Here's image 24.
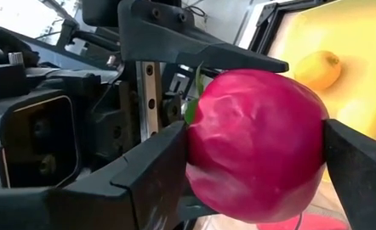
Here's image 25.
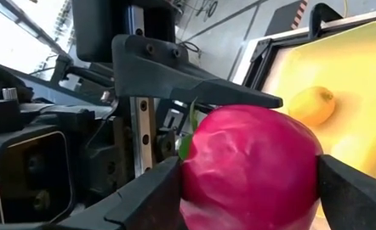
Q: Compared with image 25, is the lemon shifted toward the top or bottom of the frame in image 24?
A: top
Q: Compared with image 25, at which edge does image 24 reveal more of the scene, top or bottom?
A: bottom
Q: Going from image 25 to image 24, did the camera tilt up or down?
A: down
